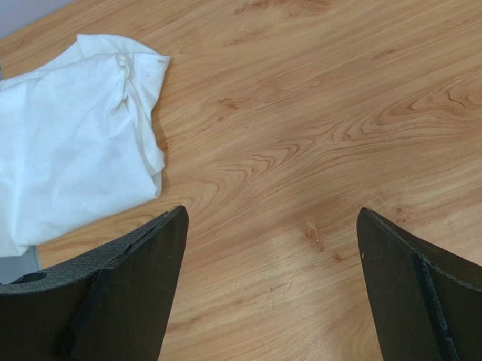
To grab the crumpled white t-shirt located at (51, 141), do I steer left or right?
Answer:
Left
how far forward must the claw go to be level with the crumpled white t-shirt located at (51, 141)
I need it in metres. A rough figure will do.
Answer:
0.21 metres
